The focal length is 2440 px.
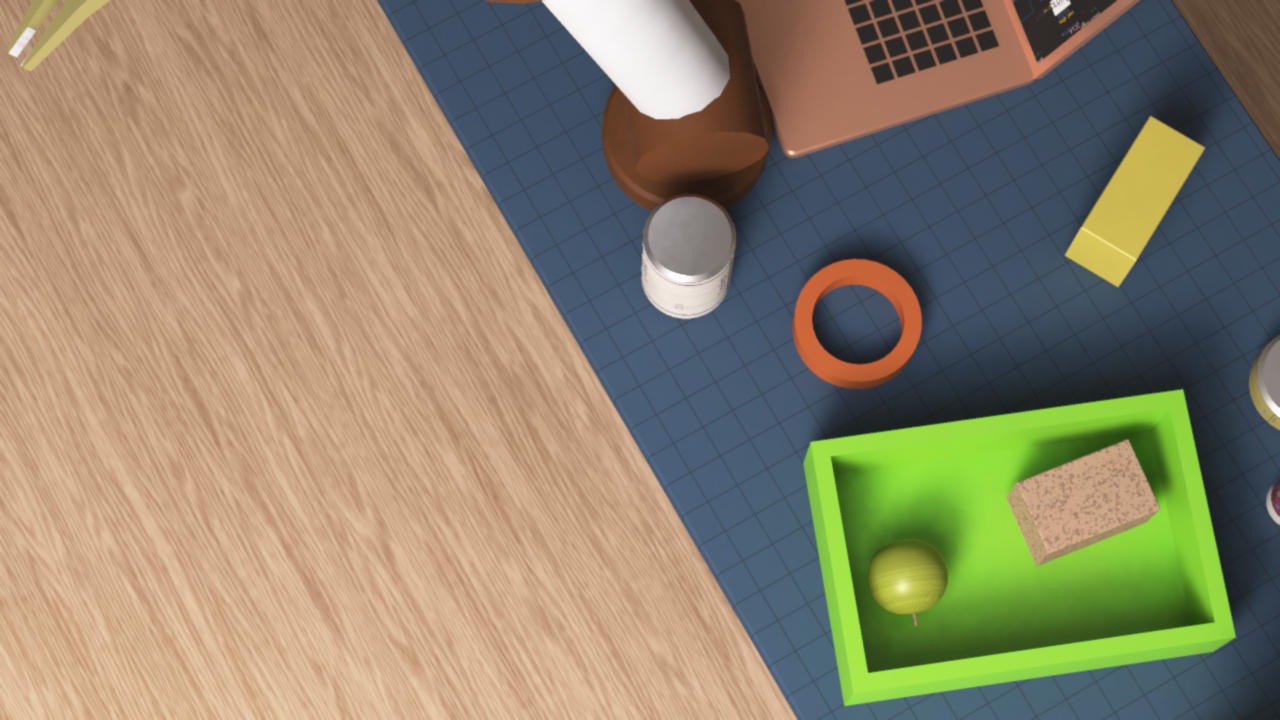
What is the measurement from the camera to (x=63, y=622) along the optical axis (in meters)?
2.661

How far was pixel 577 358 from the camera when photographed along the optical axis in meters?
2.747

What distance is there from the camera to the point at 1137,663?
195.8 cm

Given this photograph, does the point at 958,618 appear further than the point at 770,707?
No

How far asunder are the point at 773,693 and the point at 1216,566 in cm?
83.0

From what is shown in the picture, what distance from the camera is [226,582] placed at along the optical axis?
267.5cm

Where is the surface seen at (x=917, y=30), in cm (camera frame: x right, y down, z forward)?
(23.7, -28.2, 208.8)

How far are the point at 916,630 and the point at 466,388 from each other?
0.899m

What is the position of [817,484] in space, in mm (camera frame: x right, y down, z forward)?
(139, 98, 1920)

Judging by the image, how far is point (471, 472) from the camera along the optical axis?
8.893 ft

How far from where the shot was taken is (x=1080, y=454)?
200.1cm

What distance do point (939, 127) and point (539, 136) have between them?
1.115 feet

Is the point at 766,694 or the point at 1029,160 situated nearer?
the point at 1029,160

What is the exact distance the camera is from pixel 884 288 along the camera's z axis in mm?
2024

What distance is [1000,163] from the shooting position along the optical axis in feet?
6.791

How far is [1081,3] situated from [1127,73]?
4.05 inches

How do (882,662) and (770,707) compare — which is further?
(770,707)
